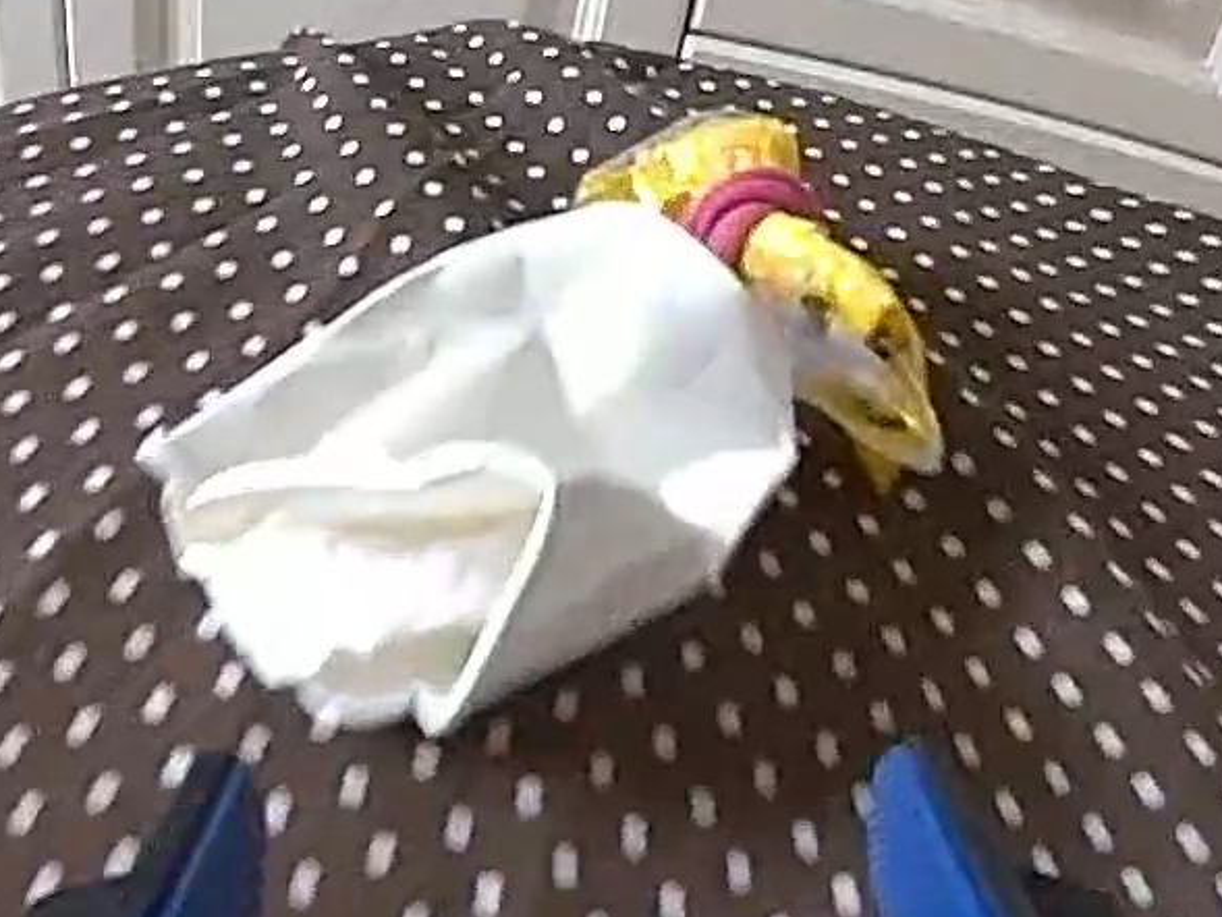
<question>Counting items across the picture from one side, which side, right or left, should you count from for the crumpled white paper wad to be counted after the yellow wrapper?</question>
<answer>right</answer>
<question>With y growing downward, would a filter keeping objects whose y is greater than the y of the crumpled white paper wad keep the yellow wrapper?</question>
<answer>no</answer>
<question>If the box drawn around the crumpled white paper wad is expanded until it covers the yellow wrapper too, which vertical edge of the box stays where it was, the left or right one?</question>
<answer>left</answer>
